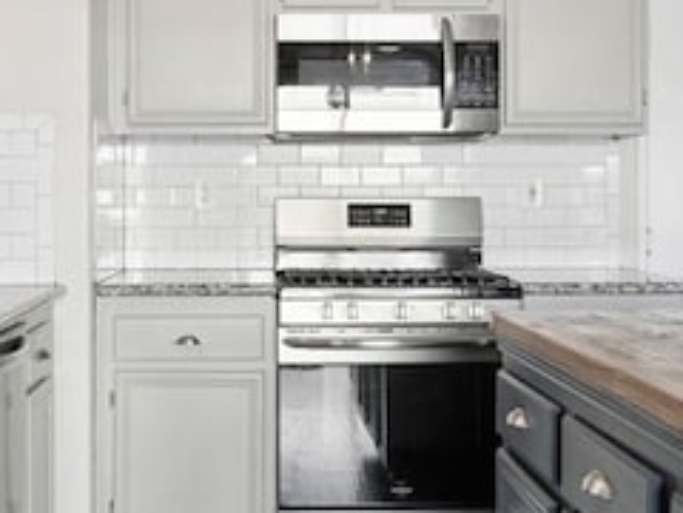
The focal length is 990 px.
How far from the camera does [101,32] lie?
350 centimetres

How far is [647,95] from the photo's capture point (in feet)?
12.7

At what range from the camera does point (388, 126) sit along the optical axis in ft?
12.1

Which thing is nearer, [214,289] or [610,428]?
[610,428]

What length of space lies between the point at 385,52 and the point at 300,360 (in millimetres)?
1194

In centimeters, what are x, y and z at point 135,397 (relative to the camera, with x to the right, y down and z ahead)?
(-71, 48, 336)

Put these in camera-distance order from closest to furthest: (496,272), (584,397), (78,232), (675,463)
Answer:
(675,463) < (584,397) < (78,232) < (496,272)

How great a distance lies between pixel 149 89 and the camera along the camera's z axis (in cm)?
358

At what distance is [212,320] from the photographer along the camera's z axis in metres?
3.37

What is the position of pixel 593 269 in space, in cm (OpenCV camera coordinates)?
(102, 5, 412)

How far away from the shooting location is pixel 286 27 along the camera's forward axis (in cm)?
362

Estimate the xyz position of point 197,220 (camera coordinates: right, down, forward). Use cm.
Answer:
(-59, -15, 398)

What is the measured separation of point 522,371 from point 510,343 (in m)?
0.07

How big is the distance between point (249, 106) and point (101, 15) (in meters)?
0.63

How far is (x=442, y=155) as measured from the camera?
4063 millimetres

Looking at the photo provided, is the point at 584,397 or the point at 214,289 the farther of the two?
the point at 214,289

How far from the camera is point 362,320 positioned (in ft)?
11.0

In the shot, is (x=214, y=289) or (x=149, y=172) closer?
(x=214, y=289)

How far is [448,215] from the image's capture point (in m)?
4.05

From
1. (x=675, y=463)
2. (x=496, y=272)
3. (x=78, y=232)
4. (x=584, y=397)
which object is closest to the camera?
(x=675, y=463)

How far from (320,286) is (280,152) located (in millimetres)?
838

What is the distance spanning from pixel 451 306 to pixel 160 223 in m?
1.28

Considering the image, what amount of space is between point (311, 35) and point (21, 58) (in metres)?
1.05
